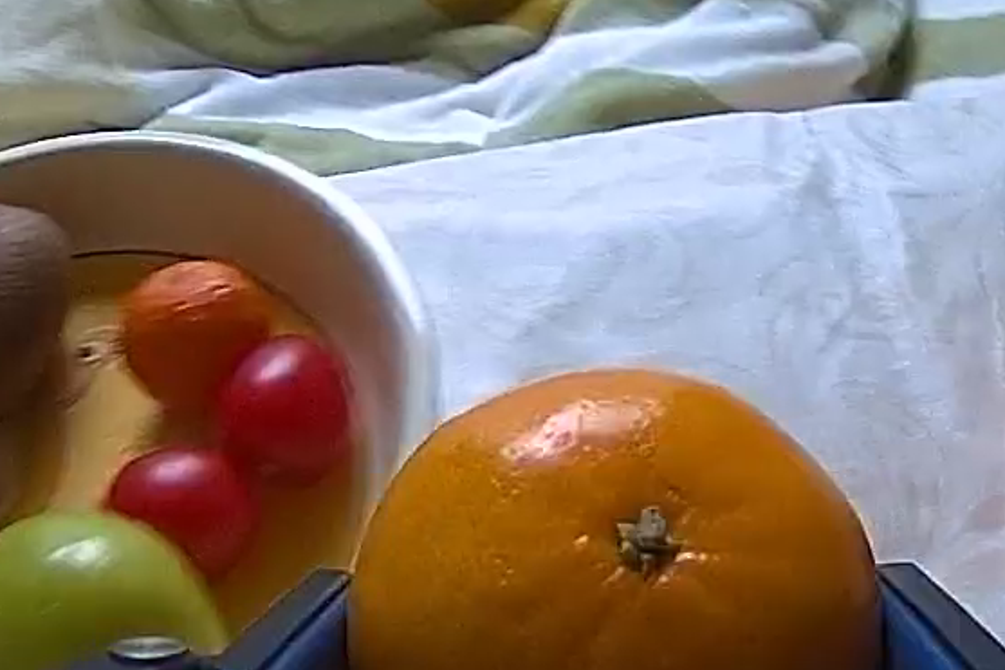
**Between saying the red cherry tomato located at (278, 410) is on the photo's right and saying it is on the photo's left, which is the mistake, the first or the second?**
the first

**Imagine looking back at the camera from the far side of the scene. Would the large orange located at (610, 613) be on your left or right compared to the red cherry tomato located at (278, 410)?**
left

